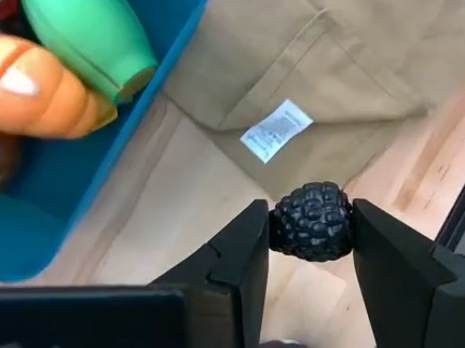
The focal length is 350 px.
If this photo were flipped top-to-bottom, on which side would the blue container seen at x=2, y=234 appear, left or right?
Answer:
Left.
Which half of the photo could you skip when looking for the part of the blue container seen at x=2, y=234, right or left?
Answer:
Right.
